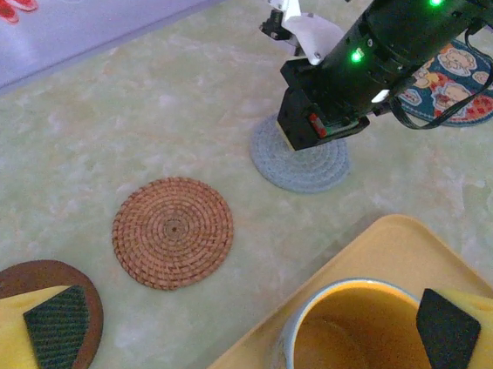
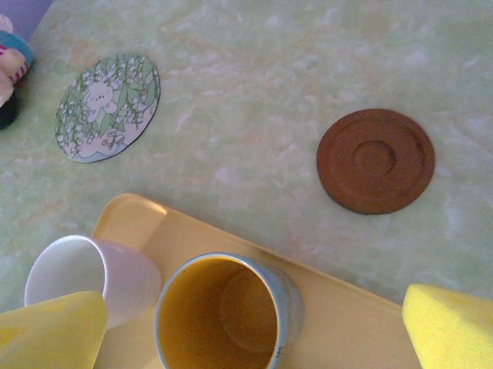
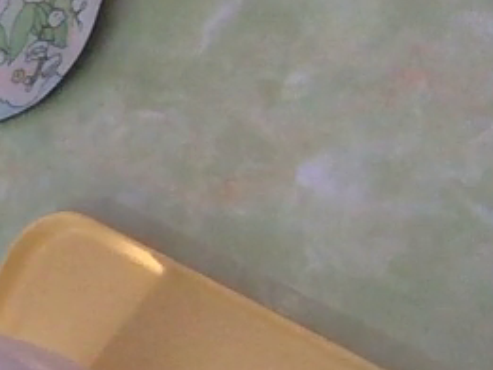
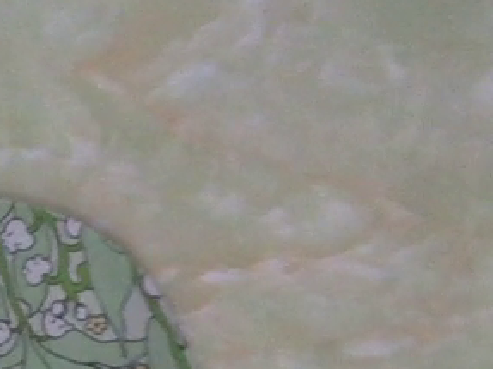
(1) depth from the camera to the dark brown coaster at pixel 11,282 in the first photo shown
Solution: I'd estimate 27.3 centimetres.
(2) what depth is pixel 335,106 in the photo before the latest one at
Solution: Pixel 335,106 in the photo before the latest one sits about 31.7 centimetres away.
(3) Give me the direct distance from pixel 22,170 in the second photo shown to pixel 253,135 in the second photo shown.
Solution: Just about 35.9 centimetres.
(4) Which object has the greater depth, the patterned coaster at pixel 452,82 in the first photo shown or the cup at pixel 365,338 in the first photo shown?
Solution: The patterned coaster is farther.
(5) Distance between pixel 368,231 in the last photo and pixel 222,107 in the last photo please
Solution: Close to 8.1 centimetres.
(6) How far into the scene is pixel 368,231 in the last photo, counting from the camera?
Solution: 28.9 centimetres.
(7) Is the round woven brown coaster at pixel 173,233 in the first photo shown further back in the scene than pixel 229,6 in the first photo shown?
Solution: No.
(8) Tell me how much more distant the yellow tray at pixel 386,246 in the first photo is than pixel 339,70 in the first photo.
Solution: by 6.2 centimetres
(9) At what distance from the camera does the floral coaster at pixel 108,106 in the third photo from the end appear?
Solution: Its depth is about 43.2 centimetres.
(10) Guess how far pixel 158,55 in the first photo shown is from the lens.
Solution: 43.1 centimetres.
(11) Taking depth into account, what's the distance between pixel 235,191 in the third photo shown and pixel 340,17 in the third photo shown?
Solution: They're about 9.0 centimetres apart.
